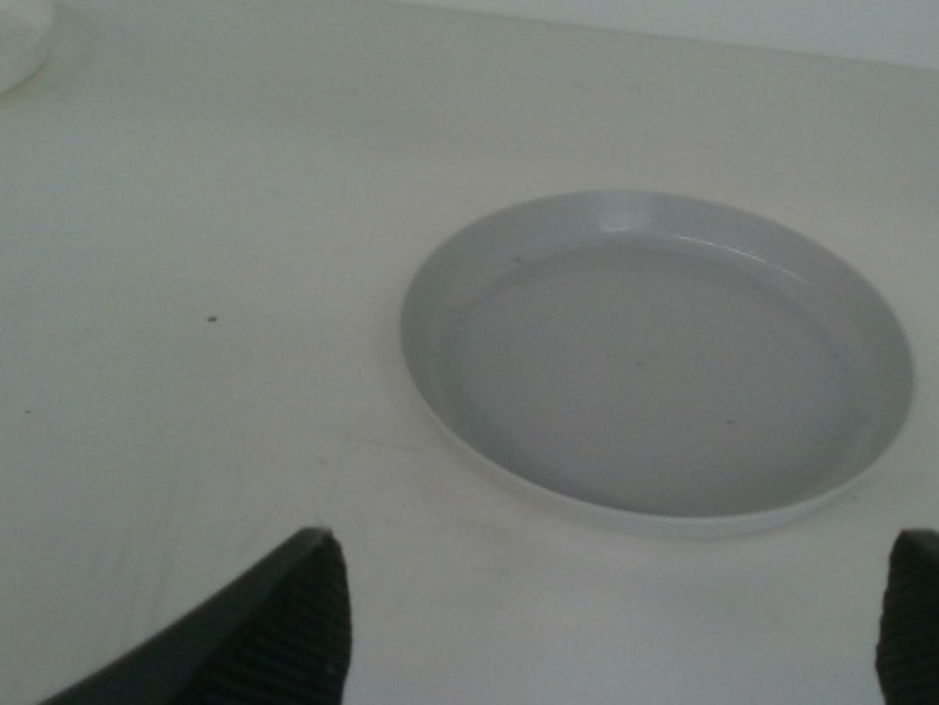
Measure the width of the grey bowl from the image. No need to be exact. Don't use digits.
Eighteen centimetres

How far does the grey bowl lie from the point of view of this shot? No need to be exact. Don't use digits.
Thirty-three centimetres

